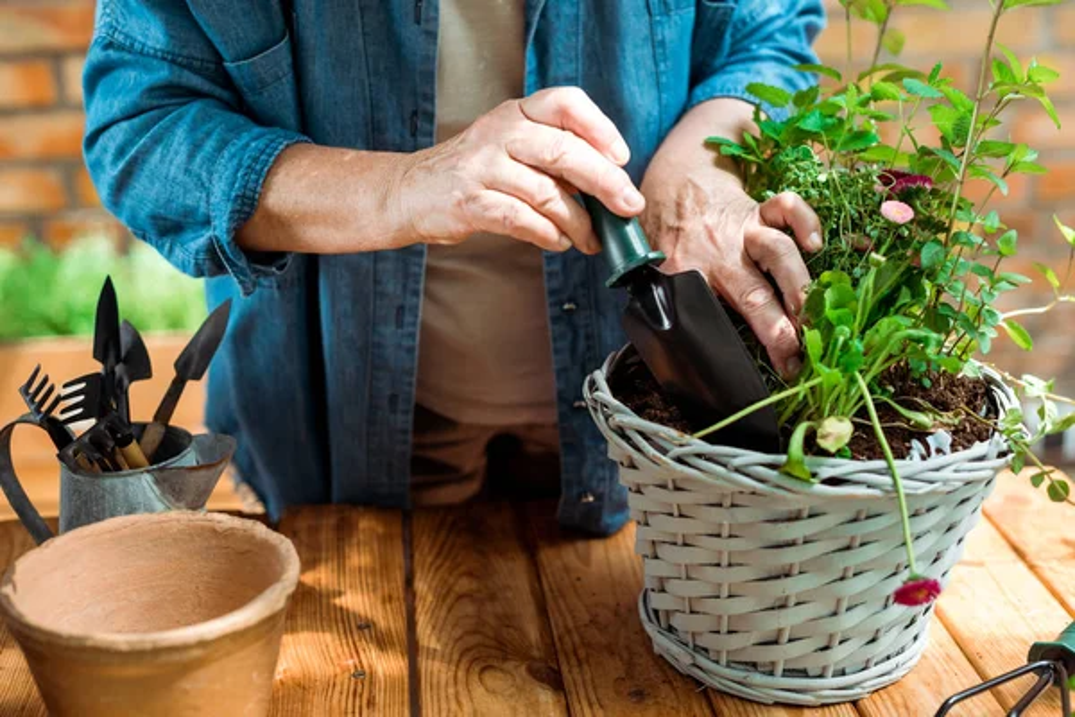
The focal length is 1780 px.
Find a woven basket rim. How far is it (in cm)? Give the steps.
Position in the image: (767, 463)
Edge pixels: (602, 431), (1000, 466)
Size in the image = √((1000 − 602)² + (466 − 431)²) = 400 px
Real size ≈ 26.9 cm
Depth = focal length × real size ÷ size in the image = 1780 × 26.9 ÷ 400 = 119.7 cm
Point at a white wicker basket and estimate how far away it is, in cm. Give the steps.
Position in the image: (785, 556)
Edge pixels: (638, 531), (946, 578)
Size in the image = √((946 − 638)² + (578 − 531)²) = 312 px
Real size ≈ 21.9 cm
Depth = focal length × real size ÷ size in the image = 1780 × 21.9 ÷ 312 = 124.9 cm
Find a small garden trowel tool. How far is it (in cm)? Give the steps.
Position in the image: (685, 337)
Edge pixels: (586, 196), (771, 452)
Size in the image = √((771 − 586)² + (452 − 196)²) = 316 px
Real size ≈ 22.5 cm
Depth = focal length × real size ÷ size in the image = 1780 × 22.5 ÷ 316 = 126.7 cm
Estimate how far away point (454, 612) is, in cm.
140.2
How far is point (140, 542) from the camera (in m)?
1.221
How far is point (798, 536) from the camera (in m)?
1.213
